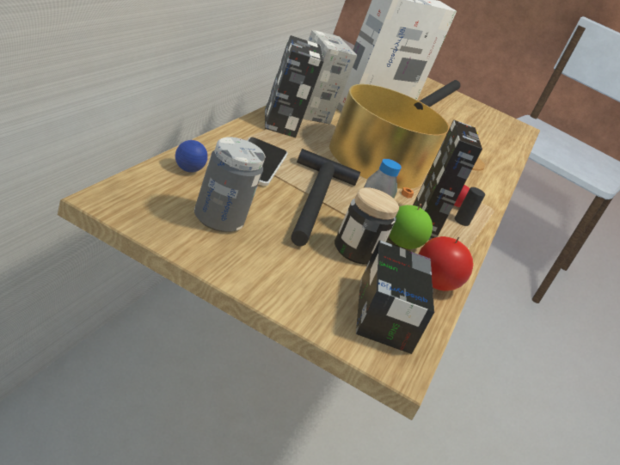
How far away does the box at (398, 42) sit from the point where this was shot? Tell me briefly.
Approximately 5 feet.
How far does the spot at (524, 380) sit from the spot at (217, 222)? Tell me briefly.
roughly 4 feet
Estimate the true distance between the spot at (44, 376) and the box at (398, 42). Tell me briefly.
I'd say 3 feet.
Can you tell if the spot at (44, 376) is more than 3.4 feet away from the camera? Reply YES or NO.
YES.
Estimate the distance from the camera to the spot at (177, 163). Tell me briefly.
Maybe 3 feet.
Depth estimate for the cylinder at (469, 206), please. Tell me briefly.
Estimated at 4 feet.
